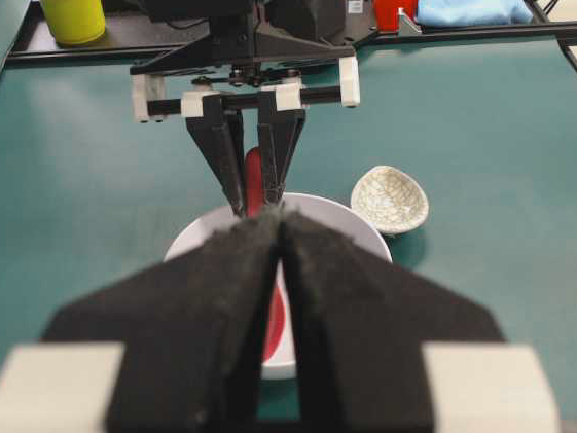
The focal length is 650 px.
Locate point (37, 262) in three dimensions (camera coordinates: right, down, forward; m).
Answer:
(-0.200, 0.037, 0.518)

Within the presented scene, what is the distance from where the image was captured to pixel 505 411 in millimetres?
65

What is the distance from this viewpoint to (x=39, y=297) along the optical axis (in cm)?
48.9

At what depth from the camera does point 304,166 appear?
59.7 centimetres

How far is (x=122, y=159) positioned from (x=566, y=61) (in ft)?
1.599

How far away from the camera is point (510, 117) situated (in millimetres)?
641

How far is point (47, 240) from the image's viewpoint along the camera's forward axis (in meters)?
0.536

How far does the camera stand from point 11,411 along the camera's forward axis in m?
0.065

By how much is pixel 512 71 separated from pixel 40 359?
0.712m

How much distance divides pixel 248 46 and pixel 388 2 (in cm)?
42.1

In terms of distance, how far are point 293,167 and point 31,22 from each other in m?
0.483

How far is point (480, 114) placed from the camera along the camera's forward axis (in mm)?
646

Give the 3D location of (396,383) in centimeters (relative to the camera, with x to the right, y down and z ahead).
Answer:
(1.1, 1.7, 6.8)

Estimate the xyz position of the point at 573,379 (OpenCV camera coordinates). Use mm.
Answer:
(180, 103, 418)

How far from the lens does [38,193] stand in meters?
0.583

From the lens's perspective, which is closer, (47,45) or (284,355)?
(284,355)

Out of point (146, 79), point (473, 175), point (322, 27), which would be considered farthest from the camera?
point (322, 27)

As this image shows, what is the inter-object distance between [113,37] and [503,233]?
539 millimetres

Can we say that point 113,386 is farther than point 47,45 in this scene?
No

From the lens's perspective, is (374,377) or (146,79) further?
(146,79)

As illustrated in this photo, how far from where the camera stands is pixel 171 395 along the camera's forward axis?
6.6cm

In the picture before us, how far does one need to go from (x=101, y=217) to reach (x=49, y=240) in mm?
46

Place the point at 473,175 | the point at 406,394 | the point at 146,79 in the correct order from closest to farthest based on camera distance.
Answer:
the point at 406,394 < the point at 146,79 < the point at 473,175
